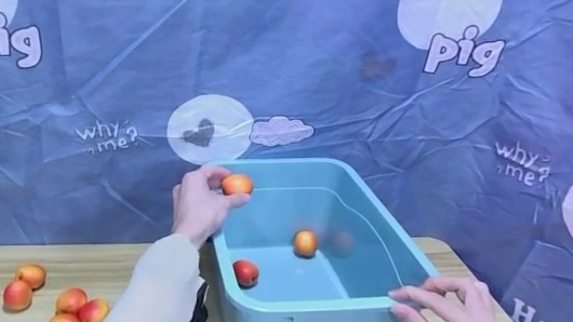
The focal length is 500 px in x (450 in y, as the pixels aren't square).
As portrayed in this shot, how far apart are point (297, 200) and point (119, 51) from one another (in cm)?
36.0

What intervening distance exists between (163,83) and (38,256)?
0.351 m

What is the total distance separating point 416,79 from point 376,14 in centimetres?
13.9

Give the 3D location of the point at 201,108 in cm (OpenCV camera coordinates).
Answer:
(-11.9, -8.3, 69.7)

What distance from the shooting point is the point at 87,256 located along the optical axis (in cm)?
75.2

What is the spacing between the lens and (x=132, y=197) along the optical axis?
29.76 inches

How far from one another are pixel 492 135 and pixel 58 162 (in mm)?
627

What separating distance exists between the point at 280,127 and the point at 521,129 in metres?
0.323

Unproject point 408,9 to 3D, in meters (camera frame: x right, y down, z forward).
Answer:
(0.156, -0.220, 0.679)

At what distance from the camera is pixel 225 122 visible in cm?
71.7

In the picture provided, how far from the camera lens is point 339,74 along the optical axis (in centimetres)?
70.9

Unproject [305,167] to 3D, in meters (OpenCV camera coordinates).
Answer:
(0.026, 0.010, 0.772)

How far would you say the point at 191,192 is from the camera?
570 mm

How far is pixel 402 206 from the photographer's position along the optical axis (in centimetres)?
88.5

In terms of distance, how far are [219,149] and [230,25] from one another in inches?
8.05

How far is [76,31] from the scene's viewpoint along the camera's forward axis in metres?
0.578

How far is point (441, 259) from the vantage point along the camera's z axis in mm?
878

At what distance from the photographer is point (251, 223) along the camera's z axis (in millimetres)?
784
